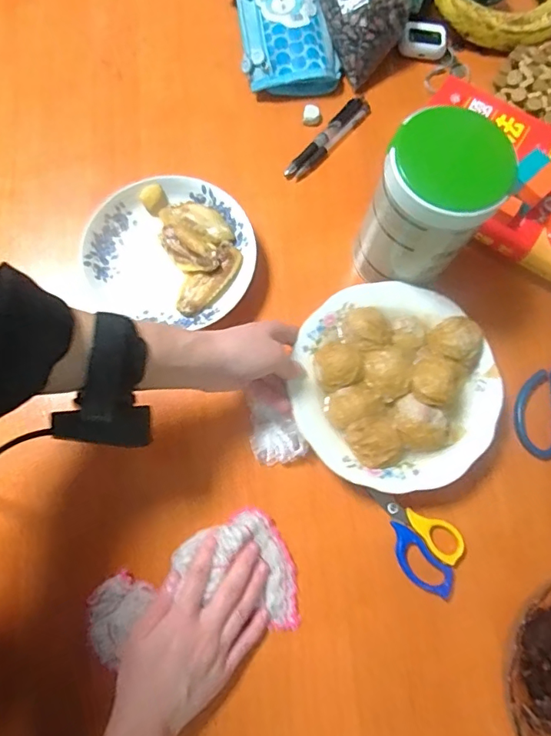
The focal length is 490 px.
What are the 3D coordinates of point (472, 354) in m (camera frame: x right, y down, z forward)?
(0.184, -0.013, 0.455)

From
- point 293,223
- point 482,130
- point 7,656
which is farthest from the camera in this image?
point 293,223

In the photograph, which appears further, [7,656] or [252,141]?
[252,141]

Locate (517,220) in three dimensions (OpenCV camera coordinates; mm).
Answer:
(248, -152, 493)

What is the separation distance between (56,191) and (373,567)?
512 mm

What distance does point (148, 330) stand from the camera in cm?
36.2

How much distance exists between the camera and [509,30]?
22.65 inches

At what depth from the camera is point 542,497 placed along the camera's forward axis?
1.592 feet

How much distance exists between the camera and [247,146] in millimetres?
561

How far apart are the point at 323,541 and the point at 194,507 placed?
0.125 meters

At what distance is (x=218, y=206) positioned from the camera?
514mm

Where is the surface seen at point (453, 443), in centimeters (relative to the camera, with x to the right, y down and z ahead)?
(16.3, 6.9, 45.2)

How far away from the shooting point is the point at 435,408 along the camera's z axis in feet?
1.447

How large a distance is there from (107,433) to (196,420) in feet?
0.401

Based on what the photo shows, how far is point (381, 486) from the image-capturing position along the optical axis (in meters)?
0.438

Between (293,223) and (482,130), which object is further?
(293,223)

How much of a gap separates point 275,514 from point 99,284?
286 mm

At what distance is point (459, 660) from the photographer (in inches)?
17.46

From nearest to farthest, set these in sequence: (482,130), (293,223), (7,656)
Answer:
1. (482,130)
2. (7,656)
3. (293,223)

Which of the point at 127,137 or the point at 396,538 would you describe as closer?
the point at 396,538

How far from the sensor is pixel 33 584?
1.490 feet

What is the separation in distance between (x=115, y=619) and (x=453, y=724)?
0.989ft

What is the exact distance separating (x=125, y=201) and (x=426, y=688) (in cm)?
54.1
